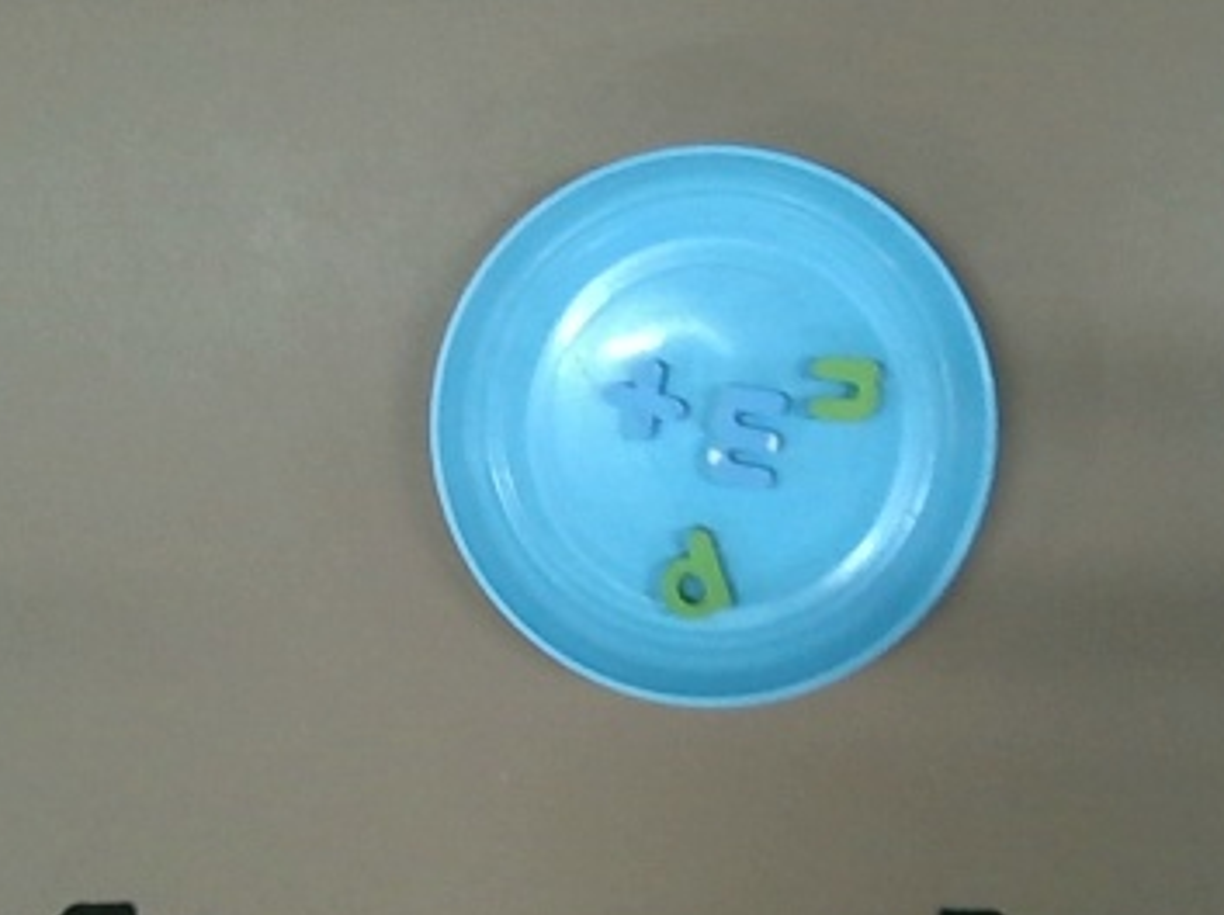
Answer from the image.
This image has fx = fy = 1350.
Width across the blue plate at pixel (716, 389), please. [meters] roughly 0.202 meters
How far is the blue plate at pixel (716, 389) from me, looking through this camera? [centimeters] roughly 49.6 centimeters
